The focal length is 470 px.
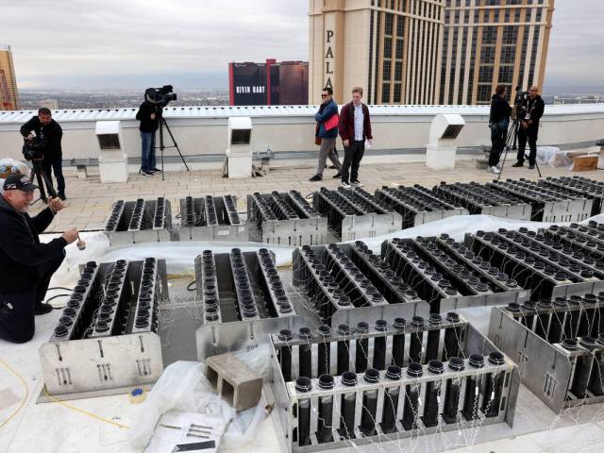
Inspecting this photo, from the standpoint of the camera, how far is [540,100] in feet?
31.7

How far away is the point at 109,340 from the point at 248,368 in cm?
90

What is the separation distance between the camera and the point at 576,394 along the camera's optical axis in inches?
116

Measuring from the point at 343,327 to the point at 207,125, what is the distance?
26.2 feet

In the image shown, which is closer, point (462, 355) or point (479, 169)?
point (462, 355)

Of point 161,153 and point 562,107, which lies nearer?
point 161,153

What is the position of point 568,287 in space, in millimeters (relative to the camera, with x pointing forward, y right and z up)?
(3679, 2060, -470)

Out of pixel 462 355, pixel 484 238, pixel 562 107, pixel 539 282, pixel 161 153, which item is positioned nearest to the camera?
pixel 462 355

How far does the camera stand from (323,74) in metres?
77.8

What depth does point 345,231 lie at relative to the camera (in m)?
5.48

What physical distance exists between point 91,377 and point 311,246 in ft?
7.48

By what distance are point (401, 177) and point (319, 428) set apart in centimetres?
762

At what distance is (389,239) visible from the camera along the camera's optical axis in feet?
16.5

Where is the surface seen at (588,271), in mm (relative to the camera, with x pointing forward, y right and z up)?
(3929, 2362, -370)

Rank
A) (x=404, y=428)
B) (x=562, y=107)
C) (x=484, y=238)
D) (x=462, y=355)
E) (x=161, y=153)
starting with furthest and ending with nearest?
(x=562, y=107), (x=161, y=153), (x=484, y=238), (x=462, y=355), (x=404, y=428)

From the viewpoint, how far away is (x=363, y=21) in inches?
2945

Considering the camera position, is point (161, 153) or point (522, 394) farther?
point (161, 153)

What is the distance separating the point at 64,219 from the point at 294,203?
11.4 feet

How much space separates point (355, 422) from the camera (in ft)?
8.89

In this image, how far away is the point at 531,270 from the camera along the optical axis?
159 inches

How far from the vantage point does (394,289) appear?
3715mm

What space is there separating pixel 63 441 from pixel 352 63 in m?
80.9

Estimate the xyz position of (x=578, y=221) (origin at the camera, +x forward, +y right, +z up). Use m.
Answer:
(6.22, 3.62, 0.07)
